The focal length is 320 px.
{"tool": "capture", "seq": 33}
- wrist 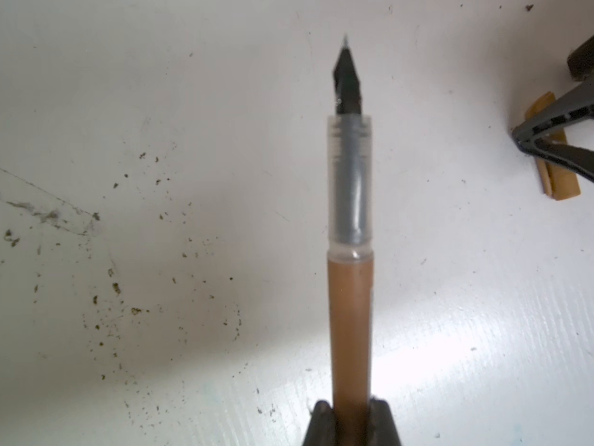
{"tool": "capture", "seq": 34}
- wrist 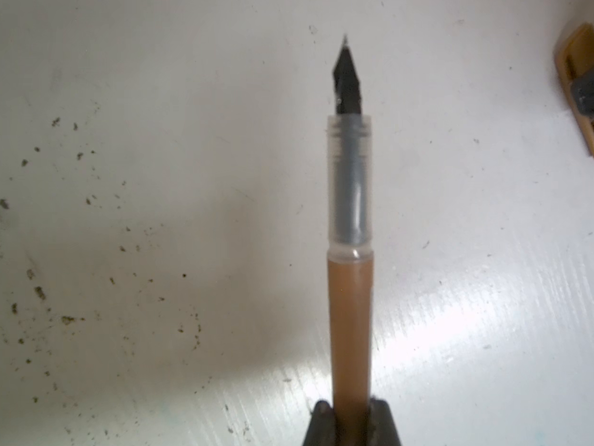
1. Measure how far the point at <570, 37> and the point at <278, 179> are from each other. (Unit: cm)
about 13.9 centimetres
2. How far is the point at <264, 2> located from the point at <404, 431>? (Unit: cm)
about 18.0 centimetres
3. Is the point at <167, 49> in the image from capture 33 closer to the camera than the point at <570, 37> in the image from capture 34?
no
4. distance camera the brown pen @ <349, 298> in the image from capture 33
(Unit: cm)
about 8.4 centimetres
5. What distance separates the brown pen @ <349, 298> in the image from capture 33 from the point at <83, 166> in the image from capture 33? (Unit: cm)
about 14.8 centimetres
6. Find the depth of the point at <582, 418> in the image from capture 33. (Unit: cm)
about 15.8 centimetres
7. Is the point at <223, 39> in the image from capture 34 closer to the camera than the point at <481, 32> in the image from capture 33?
yes
